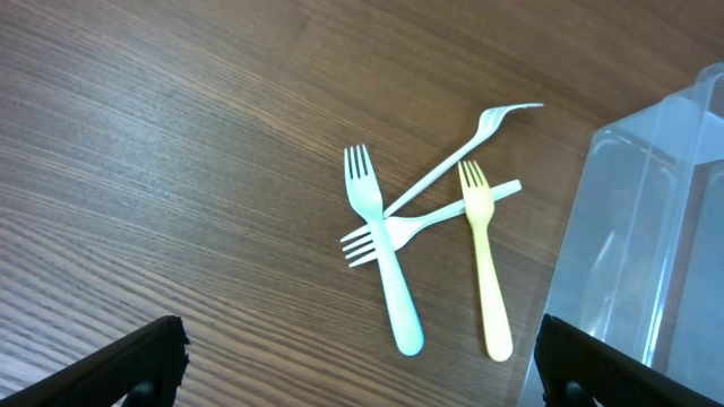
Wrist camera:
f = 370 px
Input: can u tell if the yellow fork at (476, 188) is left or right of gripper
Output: Right
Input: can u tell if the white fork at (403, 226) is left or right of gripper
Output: Right
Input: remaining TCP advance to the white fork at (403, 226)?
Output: 17.0 cm
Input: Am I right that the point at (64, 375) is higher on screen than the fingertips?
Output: No
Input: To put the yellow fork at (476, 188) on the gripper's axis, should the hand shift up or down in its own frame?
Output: Down
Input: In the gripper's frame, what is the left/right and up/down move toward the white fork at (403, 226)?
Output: 3.1 cm right and 6.4 cm down
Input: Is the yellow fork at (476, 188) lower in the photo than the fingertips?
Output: No
